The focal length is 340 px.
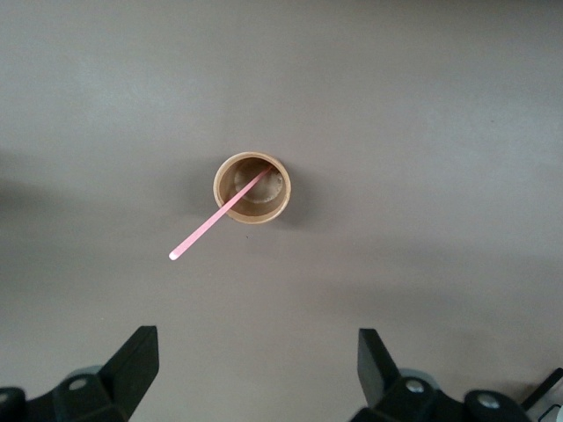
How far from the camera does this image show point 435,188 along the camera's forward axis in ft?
1.63

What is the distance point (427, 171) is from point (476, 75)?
0.15 metres

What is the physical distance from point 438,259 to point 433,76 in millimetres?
267

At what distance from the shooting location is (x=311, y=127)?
0.48 meters

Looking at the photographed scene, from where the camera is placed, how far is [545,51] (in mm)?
464

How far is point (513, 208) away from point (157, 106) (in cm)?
53.8

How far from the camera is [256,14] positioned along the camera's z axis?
0.46 m

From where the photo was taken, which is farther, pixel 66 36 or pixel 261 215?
pixel 66 36

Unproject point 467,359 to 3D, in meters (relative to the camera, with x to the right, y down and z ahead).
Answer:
(0.295, 0.236, 0.542)

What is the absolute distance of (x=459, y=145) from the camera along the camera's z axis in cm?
48.5

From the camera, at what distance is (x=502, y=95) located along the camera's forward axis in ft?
1.55

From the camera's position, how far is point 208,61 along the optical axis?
0.47 metres

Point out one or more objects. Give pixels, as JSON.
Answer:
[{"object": "chopstick", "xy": [215, 217]}, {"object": "brown cup", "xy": [252, 187]}]

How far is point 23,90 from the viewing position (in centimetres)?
47.5

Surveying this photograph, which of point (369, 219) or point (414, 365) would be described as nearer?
point (369, 219)

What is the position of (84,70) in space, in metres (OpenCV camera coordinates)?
(-0.278, -0.198, 0.470)

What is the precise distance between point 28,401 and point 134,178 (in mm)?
429

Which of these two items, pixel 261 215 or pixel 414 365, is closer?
pixel 261 215
